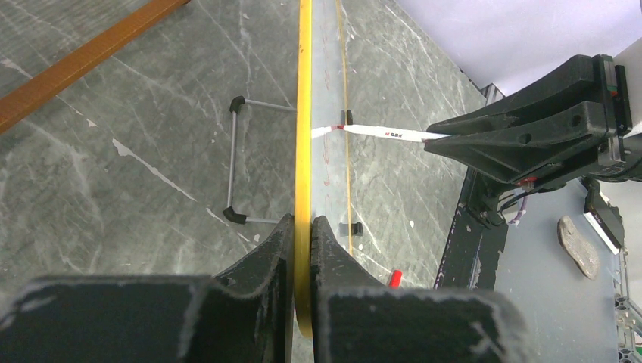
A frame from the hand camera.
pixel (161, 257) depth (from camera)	12.3 inches
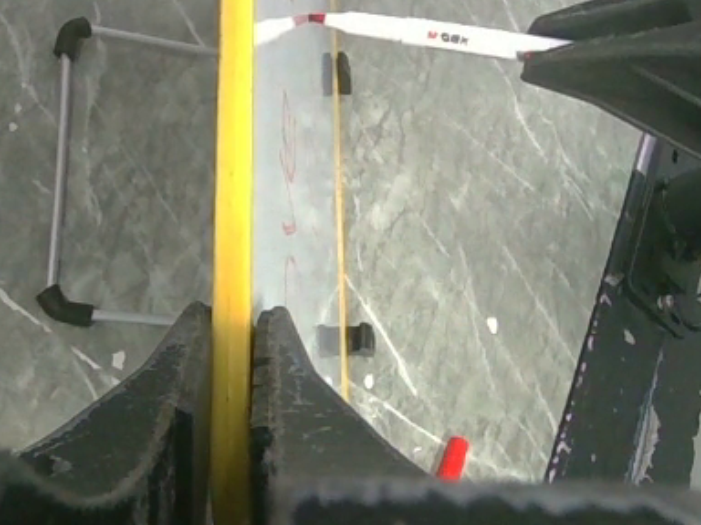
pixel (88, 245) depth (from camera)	14.4 inches
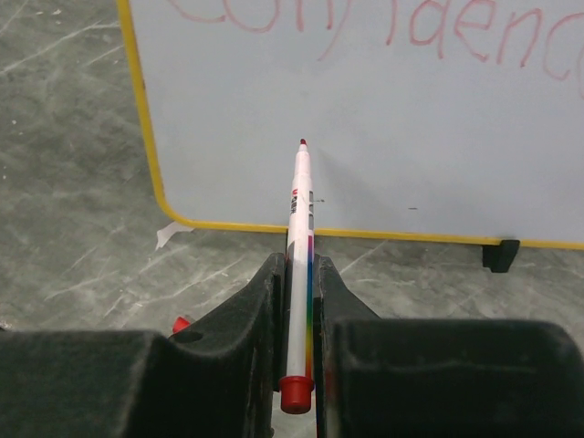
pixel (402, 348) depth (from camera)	1.3 inches
